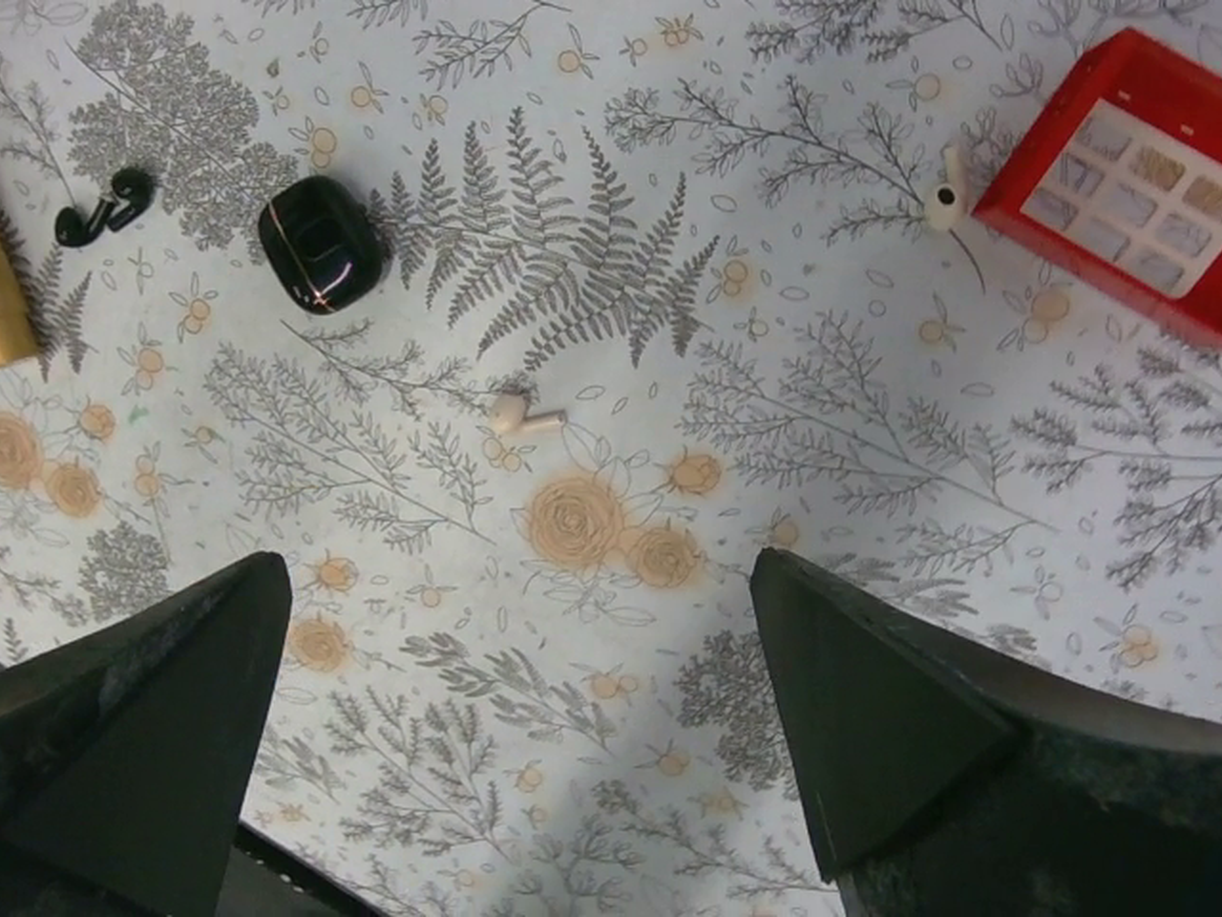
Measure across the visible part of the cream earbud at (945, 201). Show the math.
True size: about 3.1 cm
Endpoints: (943, 232), (949, 146)
Size in pixels = sqrt((949 - 943)^2 + (232 - 146)^2) = 86 px
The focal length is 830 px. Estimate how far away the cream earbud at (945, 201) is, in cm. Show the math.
Depth = focal length * true size / size in pixels = 830 * 3.1 / 86 = 29.9 cm
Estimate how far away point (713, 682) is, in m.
0.366
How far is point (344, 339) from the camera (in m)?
0.368
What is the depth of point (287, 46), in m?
0.347
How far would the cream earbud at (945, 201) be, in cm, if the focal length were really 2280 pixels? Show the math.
Depth = focal length * true size / size in pixels = 2280 * 3.1 / 86 = 82.2 cm
